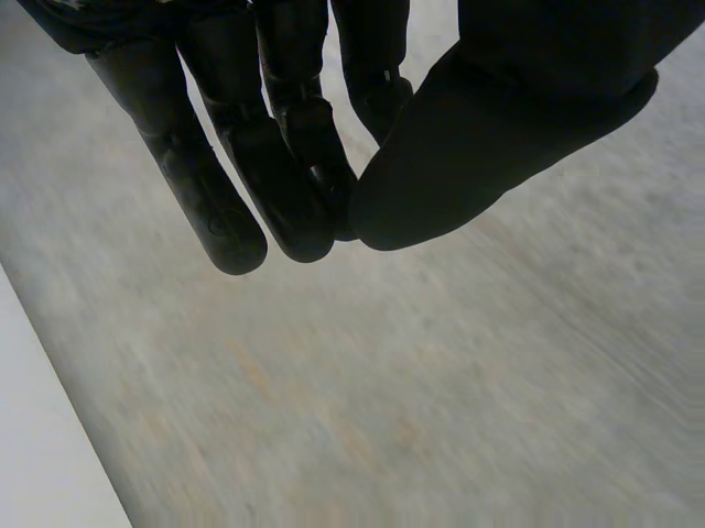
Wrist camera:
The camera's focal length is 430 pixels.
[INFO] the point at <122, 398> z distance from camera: 589 millimetres
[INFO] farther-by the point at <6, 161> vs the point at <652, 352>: 307 millimetres
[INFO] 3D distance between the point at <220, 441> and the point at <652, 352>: 535 millimetres
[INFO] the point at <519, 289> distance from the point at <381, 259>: 186 millimetres
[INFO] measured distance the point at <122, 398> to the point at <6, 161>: 558 millimetres
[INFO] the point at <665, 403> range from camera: 481 millimetres
